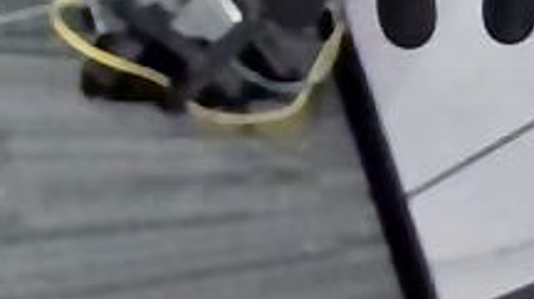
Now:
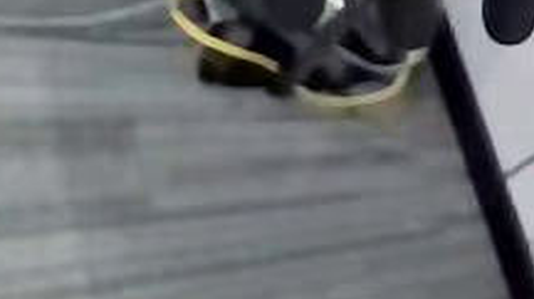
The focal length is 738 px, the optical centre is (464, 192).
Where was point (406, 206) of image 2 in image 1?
[303, 226]
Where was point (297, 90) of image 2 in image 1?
[190, 106]
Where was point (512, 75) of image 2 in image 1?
[419, 95]
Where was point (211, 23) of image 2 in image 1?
[97, 34]
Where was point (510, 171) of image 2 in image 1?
[412, 193]
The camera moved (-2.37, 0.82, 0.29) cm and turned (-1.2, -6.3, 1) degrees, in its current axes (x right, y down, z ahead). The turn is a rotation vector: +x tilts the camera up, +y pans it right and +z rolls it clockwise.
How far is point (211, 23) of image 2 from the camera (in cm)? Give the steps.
Match in image 1: (97, 34)
Lens distortion: small
Corrected for the turn = (97, 34) rotated by (1.2, 6.3, -1) degrees = (189, 31)
Shift in x = 189 - 211 = -22 px
Pixels from centre = 189 - 464 = -275 px
Depth = (focal length * move right - pixels from centre * move ahead) / shift = (738 * (-2.37) - (-275) * 0.29) / (-22) = (-1749.06 - (-79.75)) / (-22) = -1669.31 / (-22) = 75.9 cm
